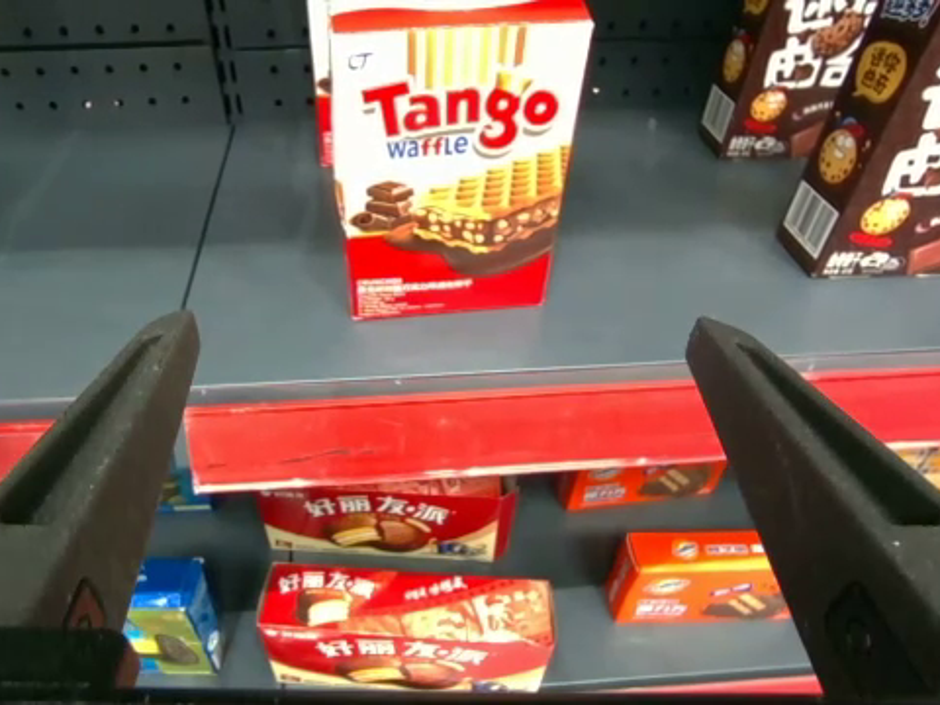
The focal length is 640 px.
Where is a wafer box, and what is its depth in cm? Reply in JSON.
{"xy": [455, 157], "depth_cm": 26.2}
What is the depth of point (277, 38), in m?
0.44
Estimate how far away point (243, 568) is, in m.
0.62
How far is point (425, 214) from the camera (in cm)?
27.8
